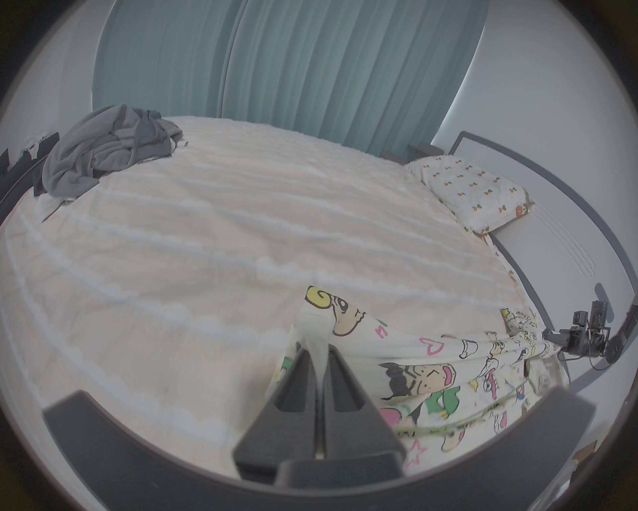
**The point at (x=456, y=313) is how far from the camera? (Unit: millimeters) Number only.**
204

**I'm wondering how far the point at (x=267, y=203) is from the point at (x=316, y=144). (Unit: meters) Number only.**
0.625

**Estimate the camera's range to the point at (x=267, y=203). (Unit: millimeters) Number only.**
257

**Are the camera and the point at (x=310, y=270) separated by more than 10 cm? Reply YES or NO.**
YES.

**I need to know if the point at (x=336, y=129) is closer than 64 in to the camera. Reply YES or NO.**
YES.

